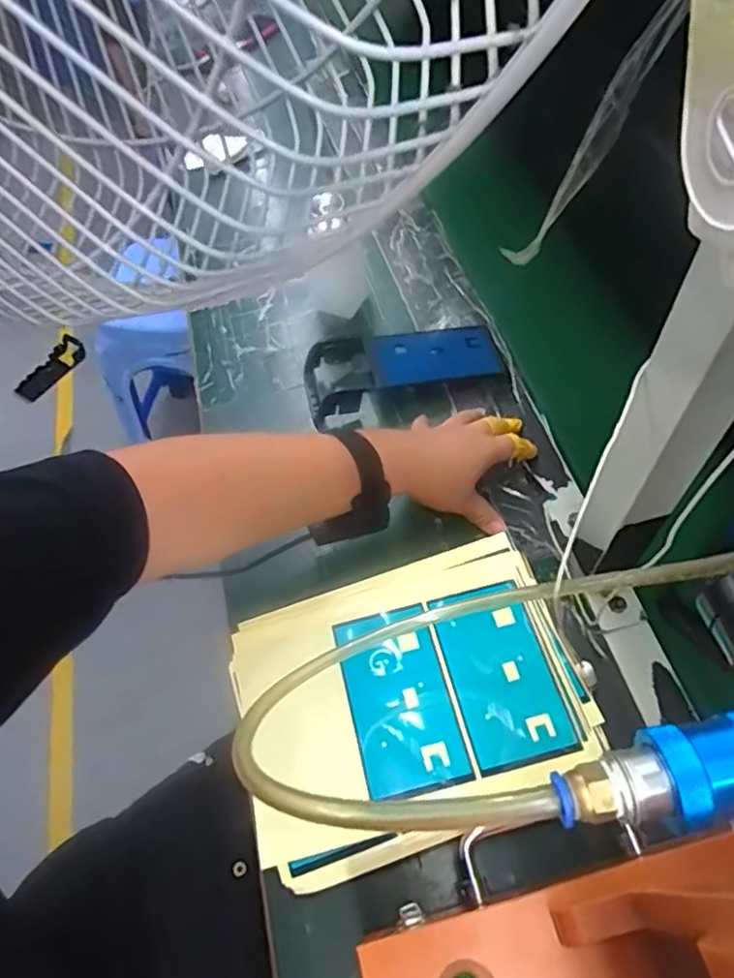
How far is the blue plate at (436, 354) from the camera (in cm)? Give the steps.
Opposite edges: (369, 364), (498, 349)
True span: about 13.9 cm
Span in the image = sqrt((498 - 369)^2 + (364 - 349)^2) = 130 px
Focal length: about 620 px
Depth = focal length * true span / span in the image = 620 * 13.9 / 130 = 66.3 cm
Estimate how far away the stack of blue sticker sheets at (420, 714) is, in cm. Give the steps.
Opposite edges: (256, 837), (596, 702)
True span: about 26.7 cm
Span in the image = sqrt((596 - 256)^2 + (837 - 702)^2) = 366 px
Depth = focal length * true span / span in the image = 620 * 26.7 / 366 = 45.2 cm
